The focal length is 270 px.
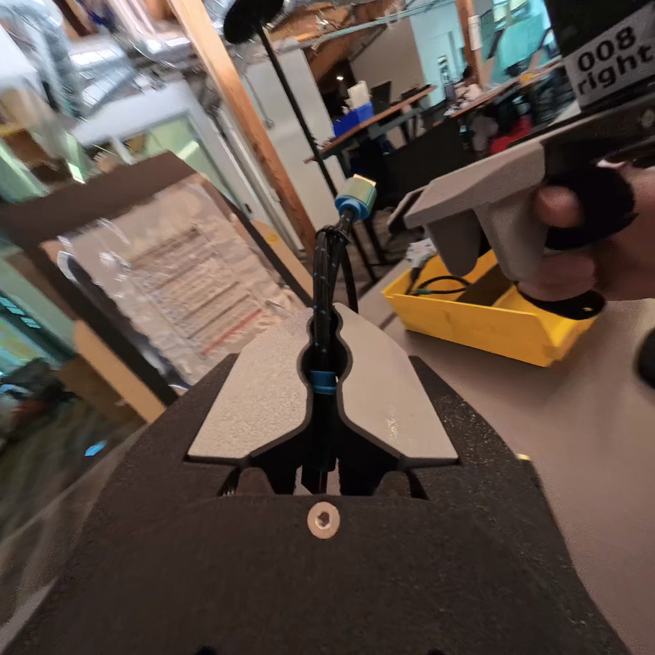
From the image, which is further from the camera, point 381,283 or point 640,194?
point 381,283

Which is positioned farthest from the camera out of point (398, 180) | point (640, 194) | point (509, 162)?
point (398, 180)

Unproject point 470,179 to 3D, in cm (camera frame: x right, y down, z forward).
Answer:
(6.0, -6.2, 11.5)

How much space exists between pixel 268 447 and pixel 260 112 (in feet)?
19.18

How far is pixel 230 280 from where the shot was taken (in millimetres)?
451

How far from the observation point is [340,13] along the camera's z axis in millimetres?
4356

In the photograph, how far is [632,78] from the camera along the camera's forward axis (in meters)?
0.14

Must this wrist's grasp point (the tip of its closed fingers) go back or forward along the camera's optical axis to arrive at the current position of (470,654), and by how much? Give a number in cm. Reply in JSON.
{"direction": "back", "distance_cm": 10.7}

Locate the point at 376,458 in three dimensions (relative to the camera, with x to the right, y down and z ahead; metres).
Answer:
(0.012, 0.032, 0.067)

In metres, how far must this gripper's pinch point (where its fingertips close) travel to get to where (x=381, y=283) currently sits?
0.73

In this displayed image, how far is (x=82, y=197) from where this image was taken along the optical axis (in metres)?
0.41

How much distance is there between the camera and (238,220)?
1.531ft

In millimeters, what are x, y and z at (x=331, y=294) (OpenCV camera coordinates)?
(2, -13, 112)

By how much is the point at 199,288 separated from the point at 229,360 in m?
0.38

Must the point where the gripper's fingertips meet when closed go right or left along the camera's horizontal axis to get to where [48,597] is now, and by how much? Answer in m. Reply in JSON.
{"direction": "left", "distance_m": 0.043}

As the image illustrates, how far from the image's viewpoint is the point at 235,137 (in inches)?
164.56

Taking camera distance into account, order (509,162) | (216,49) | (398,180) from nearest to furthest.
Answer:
(509,162) < (398,180) < (216,49)

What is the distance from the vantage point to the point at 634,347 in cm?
34.9

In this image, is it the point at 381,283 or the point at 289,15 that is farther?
the point at 289,15

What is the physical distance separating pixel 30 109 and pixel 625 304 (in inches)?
143.58

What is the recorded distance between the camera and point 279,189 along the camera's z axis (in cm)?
290.7

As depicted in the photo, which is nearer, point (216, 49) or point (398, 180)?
point (398, 180)

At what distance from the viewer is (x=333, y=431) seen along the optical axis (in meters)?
0.10

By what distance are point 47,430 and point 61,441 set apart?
0.96 metres

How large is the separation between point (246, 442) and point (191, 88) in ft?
16.64

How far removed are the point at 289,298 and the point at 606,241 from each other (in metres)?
0.40

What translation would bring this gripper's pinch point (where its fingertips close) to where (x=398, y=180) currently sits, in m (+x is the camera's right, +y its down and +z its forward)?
(0.352, -0.718, 1.212)
